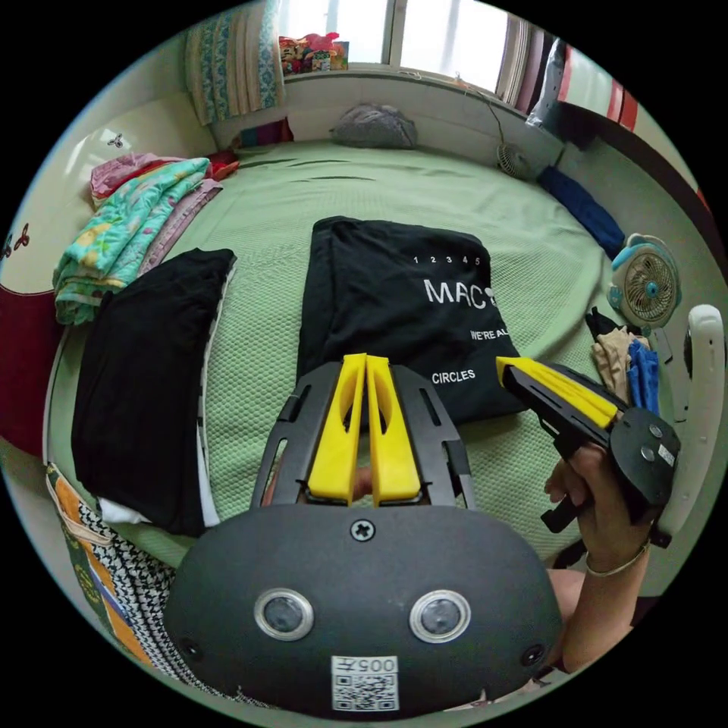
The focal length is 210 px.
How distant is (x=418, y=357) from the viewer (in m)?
0.29

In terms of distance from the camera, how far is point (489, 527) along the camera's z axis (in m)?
0.05

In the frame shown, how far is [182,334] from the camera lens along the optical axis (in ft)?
0.73

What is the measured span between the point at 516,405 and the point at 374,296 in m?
0.27

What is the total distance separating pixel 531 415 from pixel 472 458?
0.431 feet

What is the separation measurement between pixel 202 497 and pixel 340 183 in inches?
33.24

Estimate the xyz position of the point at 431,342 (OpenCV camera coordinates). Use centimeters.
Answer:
(9.2, -3.9, 29.5)

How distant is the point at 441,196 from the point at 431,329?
22.76 inches

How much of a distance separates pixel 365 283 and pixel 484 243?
352 millimetres

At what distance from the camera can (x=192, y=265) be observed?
0.28 meters

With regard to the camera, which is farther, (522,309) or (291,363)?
(522,309)

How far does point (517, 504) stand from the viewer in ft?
0.75

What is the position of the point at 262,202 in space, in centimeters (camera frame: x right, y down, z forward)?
(-31.9, -50.7, 48.3)

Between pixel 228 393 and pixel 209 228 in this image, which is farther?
pixel 209 228

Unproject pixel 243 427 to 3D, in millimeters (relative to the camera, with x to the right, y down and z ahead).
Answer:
(-165, 77, 250)

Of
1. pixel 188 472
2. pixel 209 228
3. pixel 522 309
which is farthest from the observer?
pixel 209 228

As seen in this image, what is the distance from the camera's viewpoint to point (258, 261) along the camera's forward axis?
1.192 ft

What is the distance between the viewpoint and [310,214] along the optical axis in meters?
0.44

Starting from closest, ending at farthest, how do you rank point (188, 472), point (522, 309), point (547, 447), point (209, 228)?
point (188, 472)
point (547, 447)
point (522, 309)
point (209, 228)

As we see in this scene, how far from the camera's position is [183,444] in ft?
0.66

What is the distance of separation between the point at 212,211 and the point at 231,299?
1.751 ft

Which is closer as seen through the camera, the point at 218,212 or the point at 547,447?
the point at 547,447

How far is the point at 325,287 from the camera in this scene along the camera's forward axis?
0.31 metres
